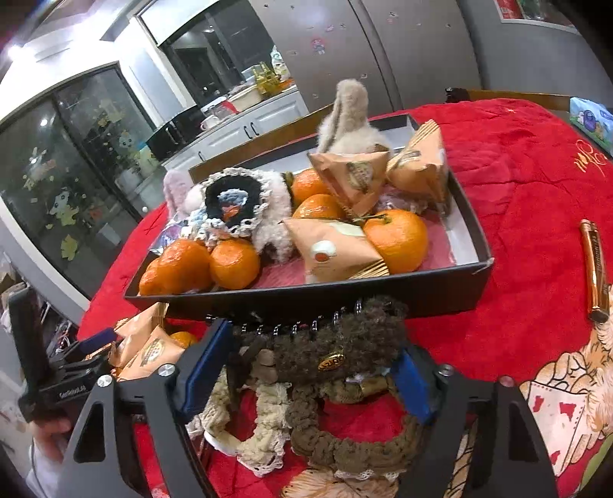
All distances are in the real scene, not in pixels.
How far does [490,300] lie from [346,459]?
106 millimetres

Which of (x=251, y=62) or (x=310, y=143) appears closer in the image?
(x=310, y=143)

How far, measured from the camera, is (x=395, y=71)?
72.7cm

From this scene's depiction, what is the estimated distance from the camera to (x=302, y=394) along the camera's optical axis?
0.335 ft

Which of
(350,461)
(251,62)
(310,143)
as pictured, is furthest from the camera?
(251,62)

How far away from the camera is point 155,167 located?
5.571 feet

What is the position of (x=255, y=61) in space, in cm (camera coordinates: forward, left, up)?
(131.7, 39.4, 153.9)

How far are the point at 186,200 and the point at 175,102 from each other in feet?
6.928

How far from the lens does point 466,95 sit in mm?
319

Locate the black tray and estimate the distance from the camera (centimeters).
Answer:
(476, 245), 9.3 centimeters

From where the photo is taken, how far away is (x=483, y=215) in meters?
0.132

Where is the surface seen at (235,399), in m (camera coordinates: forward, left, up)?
(0.115, 0.041, -0.081)

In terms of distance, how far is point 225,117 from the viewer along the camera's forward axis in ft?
4.756

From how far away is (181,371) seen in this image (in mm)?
70

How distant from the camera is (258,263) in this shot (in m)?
0.169

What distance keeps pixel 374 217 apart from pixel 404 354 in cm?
7.2

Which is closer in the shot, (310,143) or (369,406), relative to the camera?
(369,406)

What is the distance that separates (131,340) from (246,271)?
103 mm

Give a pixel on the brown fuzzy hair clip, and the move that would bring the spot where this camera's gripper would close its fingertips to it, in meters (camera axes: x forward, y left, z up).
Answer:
[325,344], offset (-0.033, -0.007, 0.001)
